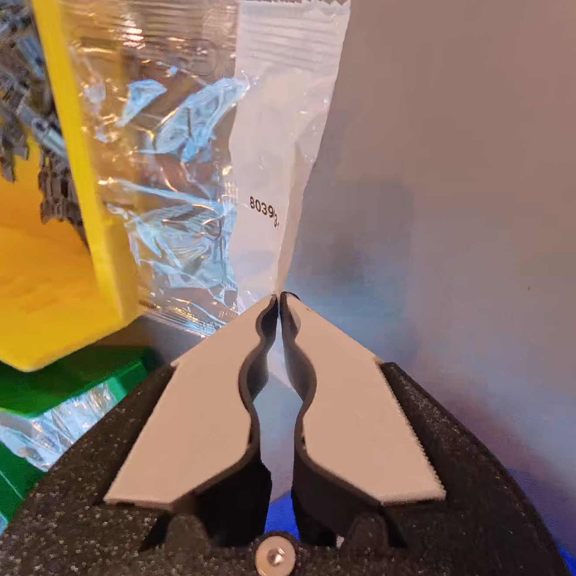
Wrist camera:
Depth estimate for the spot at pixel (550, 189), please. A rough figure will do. The camera is 0.15 meters from the spot at pixel (550, 189).
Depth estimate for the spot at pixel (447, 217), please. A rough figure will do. The camera is 0.16 meters from the spot at pixel (447, 217).
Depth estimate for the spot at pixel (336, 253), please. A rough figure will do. The camera is 0.19 meters from the spot at pixel (336, 253).
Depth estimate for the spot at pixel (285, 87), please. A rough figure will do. The camera is 0.12 meters from the spot at pixel (285, 87).
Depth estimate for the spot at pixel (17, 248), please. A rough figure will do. The camera is 0.28 meters from the spot at pixel (17, 248).
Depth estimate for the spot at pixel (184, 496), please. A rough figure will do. The camera is 0.06 meters from the spot at pixel (184, 496).
